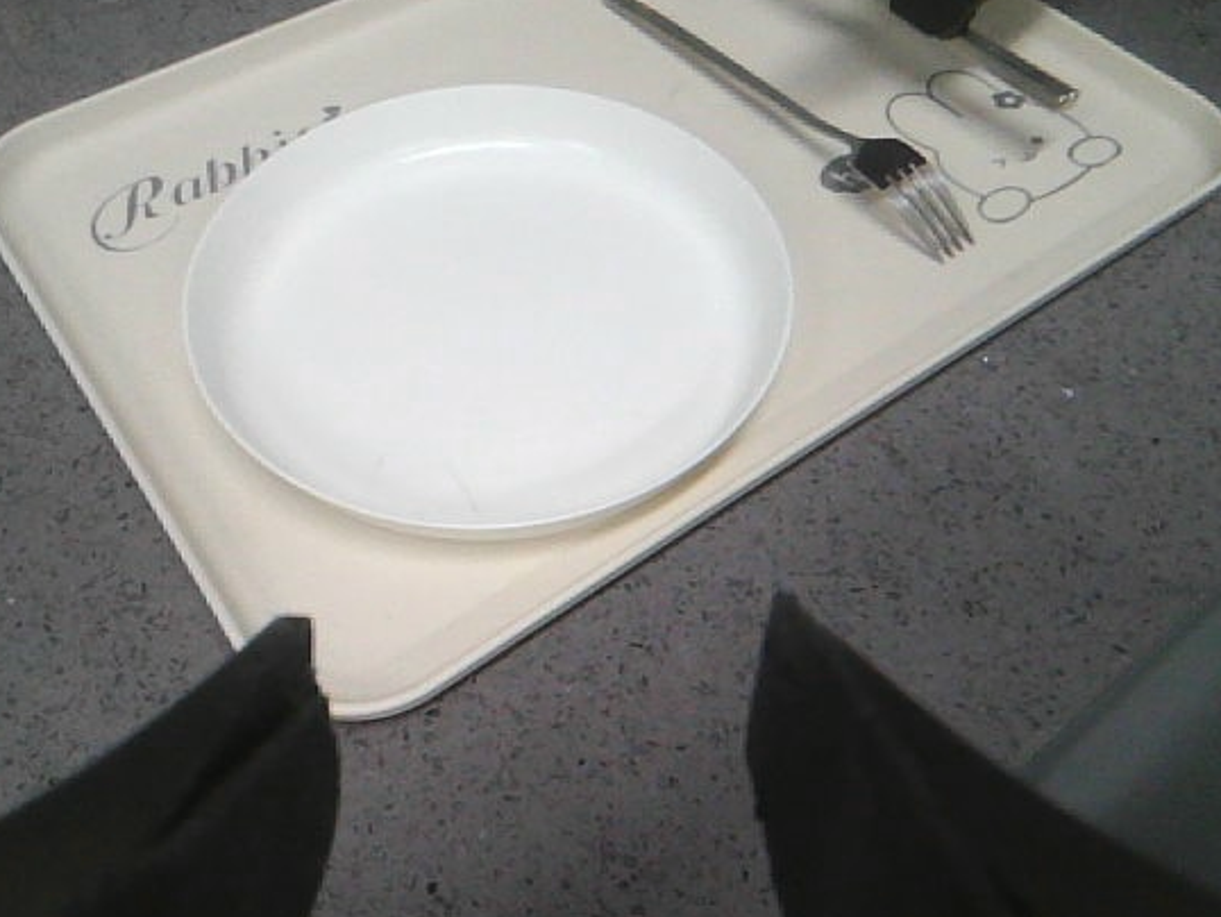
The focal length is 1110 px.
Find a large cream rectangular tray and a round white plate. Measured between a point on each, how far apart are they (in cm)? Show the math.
Large cream rectangular tray: at (73, 196), depth ≈ 39.0 cm
Round white plate: at (486, 298), depth ≈ 35.6 cm
Offset across the image ≈ 15.1 cm
Depth offset = 39.0 - 35.6 = 3.4 cm
Straight-line distance = √(offset across the image² + depth offset²) = √(15.1² + 3.4²) = 15.5 cm
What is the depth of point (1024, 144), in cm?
39.9
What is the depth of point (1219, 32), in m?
0.435
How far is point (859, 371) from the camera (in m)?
0.340
